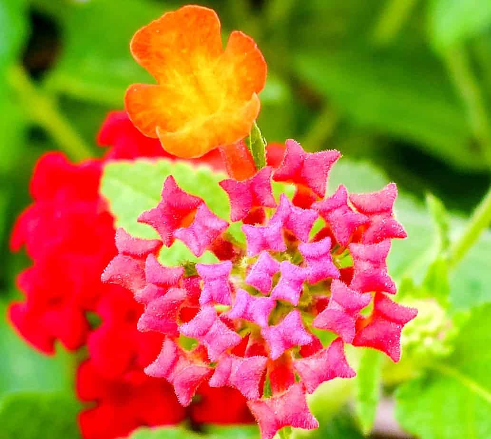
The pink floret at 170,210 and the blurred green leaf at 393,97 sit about 0.07 m from each other.
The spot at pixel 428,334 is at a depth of 0.08 m.
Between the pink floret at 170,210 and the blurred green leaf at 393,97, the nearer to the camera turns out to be the pink floret.
